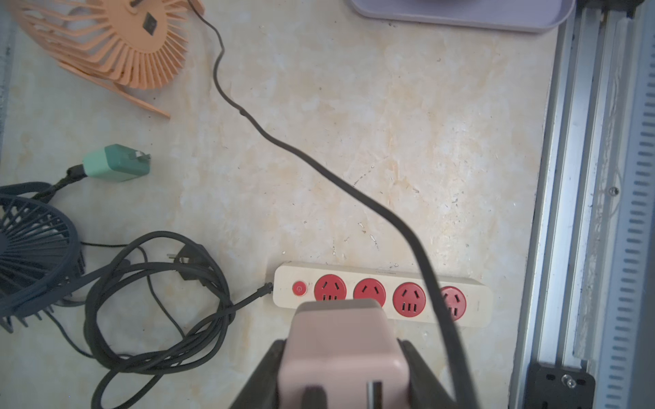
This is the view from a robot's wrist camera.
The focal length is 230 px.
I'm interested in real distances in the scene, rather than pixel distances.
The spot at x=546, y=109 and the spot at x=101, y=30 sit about 468 mm from each other.
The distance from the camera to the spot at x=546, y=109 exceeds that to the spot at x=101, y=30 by 78 mm.
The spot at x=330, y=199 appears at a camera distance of 285 mm.
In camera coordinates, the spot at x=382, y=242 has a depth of 283 mm.
